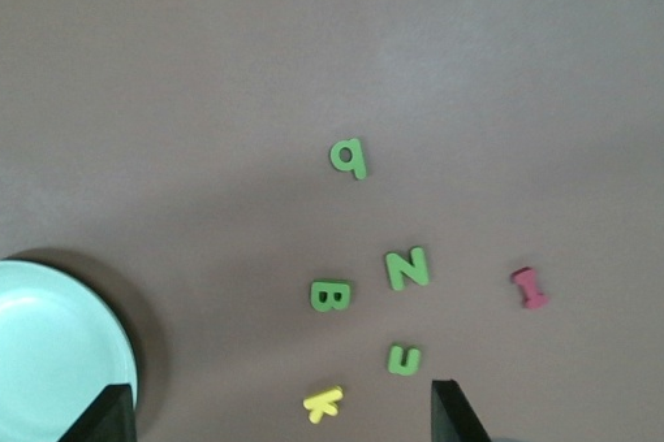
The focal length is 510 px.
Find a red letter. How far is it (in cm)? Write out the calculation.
Pixel: (531, 287)
Endpoints: (521, 269), (539, 307)
Apparent size = sqrt((539 - 521)^2 + (307 - 269)^2) = 42 px
Real size ≈ 3.4 cm
Depth = focal length * real size / apparent size = 510 * 3.4 / 42 = 41.3 cm
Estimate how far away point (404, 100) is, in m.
0.388
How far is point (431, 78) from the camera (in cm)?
38.4
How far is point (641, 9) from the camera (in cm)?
36.8
